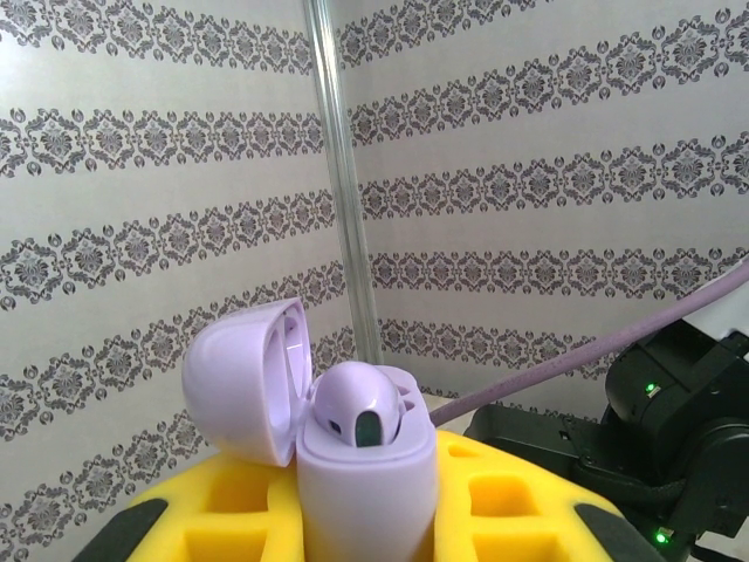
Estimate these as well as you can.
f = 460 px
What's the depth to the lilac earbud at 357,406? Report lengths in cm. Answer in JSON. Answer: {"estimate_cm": 6.4}
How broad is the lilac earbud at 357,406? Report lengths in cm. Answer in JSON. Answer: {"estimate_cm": 1.4}
